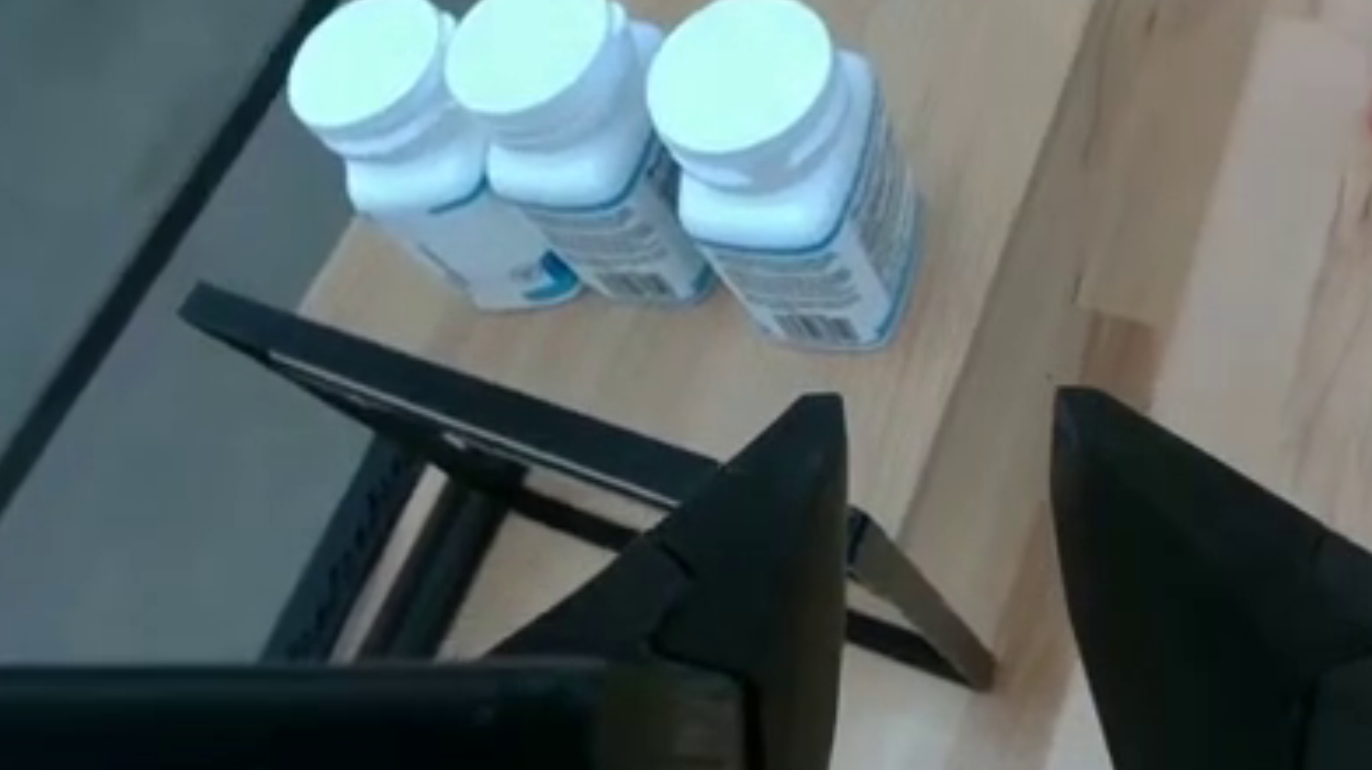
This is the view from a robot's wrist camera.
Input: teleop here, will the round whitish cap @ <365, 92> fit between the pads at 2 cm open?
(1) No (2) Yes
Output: 1
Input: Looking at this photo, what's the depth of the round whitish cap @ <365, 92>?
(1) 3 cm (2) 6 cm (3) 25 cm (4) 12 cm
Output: 3
